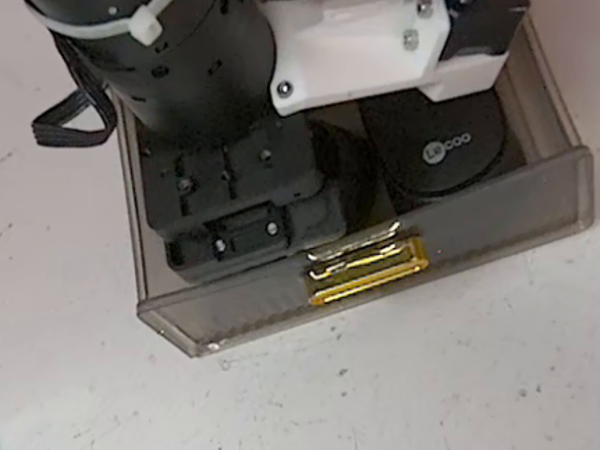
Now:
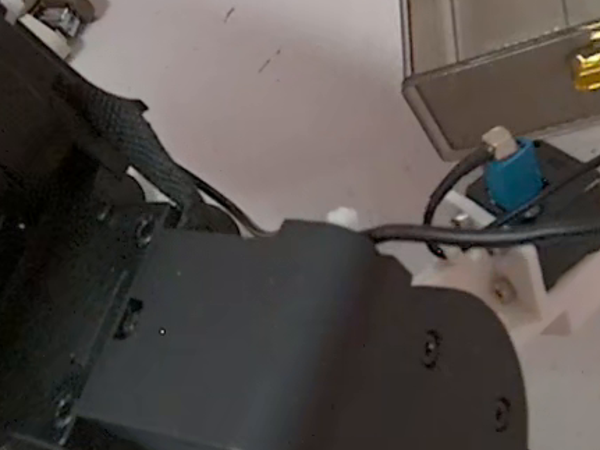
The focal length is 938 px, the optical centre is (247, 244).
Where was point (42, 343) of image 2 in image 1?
moved
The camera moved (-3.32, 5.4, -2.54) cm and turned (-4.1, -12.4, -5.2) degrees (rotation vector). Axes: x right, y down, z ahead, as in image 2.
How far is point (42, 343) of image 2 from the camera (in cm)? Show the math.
In image 1: it moved, so can't triangulate
Depth ≈ 19.5 cm
